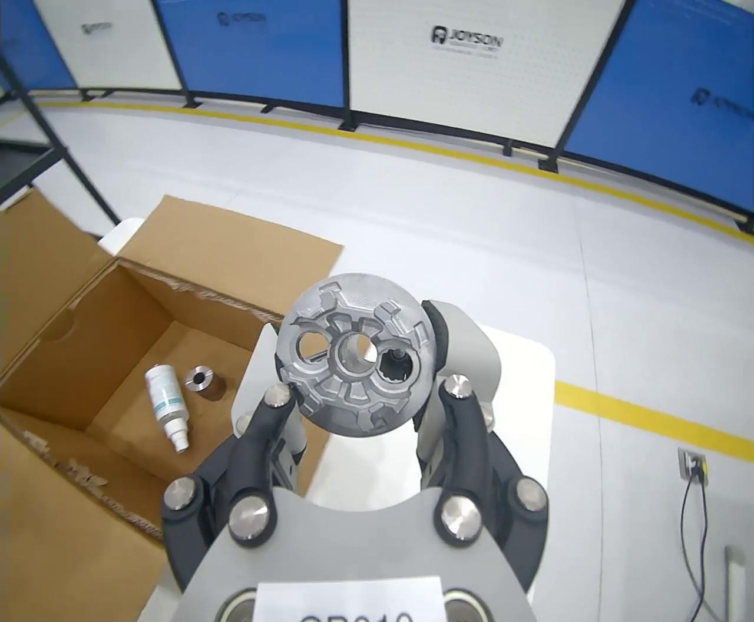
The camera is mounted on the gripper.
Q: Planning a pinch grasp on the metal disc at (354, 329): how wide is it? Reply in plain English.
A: 57mm or so.
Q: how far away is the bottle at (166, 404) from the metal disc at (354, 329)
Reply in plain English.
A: About 410mm, straight-line.
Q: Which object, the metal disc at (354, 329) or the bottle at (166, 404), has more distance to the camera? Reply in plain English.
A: My answer is the bottle.
